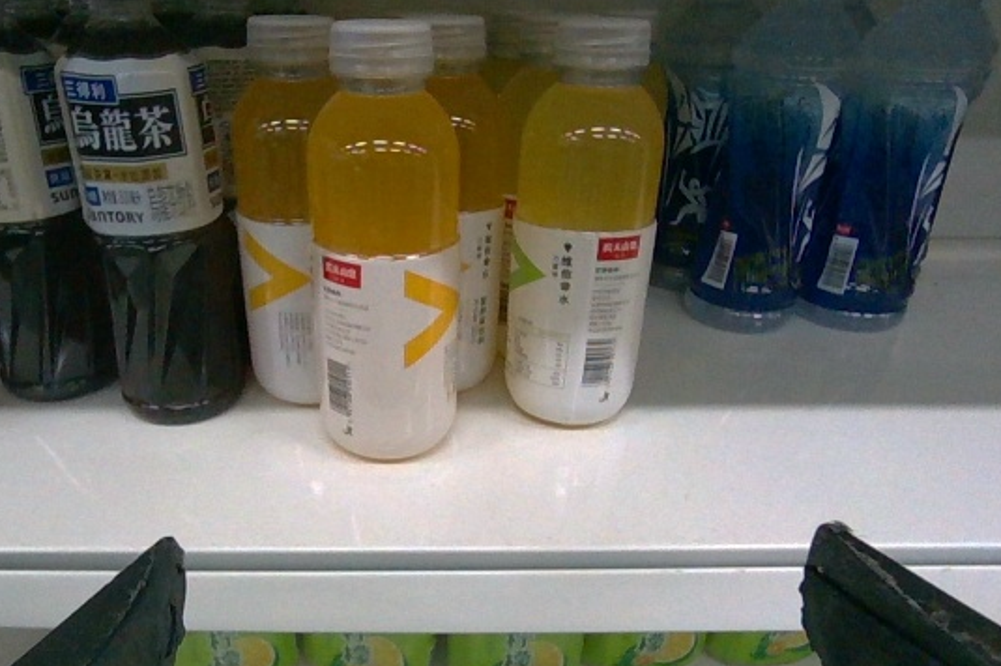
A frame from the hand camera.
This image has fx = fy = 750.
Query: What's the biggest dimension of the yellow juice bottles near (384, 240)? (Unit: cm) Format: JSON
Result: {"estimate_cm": 18.2}
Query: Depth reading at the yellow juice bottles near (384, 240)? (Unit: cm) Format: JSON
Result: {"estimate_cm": 29.2}
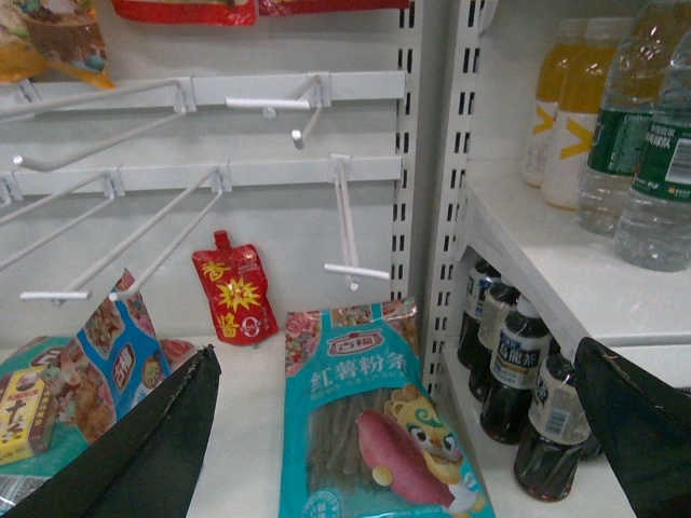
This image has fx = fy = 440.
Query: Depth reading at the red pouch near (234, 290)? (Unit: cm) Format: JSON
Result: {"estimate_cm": 61.9}
